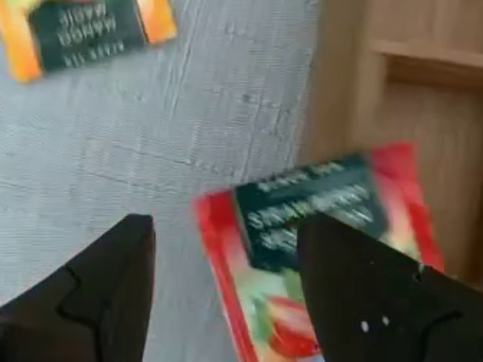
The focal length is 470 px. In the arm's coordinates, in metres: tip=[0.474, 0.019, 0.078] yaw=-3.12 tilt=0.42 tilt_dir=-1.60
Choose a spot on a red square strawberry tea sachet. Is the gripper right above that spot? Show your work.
Red square strawberry tea sachet: at (263, 293)
Where the gripper would land: (221, 217)
Gap right in the image ≈ 0.011 m
Gap up in the image ≈ -0.019 m
Image right, in the arm's axes = (cos(yaw), sin(yaw)) = (cos(-3.12), sin(-3.12)) = (-1.000, -0.022)
Image up, in the arm's axes = (-sin(yaw), cos(yaw)) = (0.022, -1.000)
Move = gap right × image right + gap up × image up = 0.011 × (-1.000, -0.022) + (-0.019) × (0.022, -1.000) = (-0.011, 0.019) m
Goal = tip + move = (0.474, 0.019) + (-0.011, 0.019) = (0.463, 0.038) m
Length of the move = √((-0.011)² + 0.019²) = 0.022 m
Lined up (within 0.02 m)? 0.022 ≥ 0.02, so no
